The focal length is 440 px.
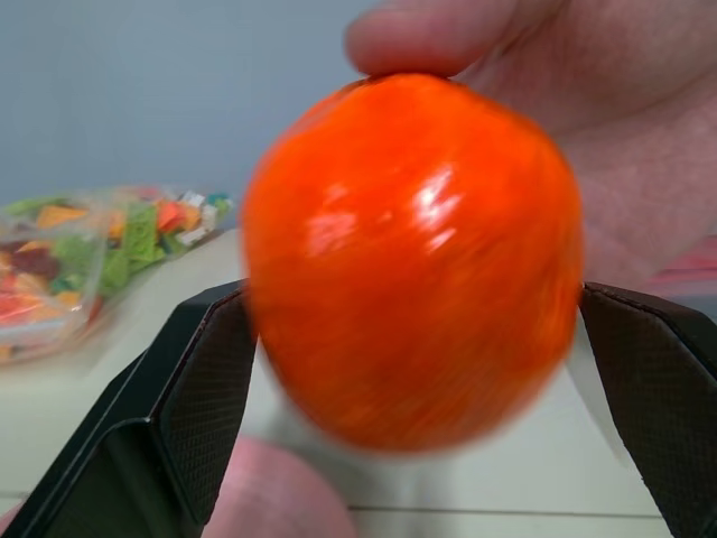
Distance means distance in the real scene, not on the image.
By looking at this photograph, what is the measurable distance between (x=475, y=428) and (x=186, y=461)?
1.91 inches

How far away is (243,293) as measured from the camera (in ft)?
0.270

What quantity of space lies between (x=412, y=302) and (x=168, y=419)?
38 millimetres

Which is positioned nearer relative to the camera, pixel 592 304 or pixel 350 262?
pixel 350 262

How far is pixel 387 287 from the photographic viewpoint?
6.5 centimetres

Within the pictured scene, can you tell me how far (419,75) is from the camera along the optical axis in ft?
0.253

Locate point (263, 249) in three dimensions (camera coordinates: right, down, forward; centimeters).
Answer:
(-1.5, -0.3, 7.6)

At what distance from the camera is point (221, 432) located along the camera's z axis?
0.073 meters

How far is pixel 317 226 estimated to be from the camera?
0.069 m

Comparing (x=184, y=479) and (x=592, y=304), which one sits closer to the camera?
(x=184, y=479)

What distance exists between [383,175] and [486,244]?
0.019 m

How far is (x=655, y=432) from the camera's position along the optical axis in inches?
2.88

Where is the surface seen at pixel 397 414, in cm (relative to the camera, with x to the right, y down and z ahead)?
(0.7, 2.4, 7.3)

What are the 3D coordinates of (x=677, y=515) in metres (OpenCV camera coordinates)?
(0.051, 0.039, 0.069)

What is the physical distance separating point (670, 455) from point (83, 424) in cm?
8.8

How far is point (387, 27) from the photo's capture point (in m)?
0.078

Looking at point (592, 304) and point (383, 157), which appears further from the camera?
point (592, 304)

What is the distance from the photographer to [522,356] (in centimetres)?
7.5

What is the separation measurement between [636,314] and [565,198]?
0.96 inches

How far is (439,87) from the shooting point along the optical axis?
74 mm

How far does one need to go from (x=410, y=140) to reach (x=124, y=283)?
0.452 metres
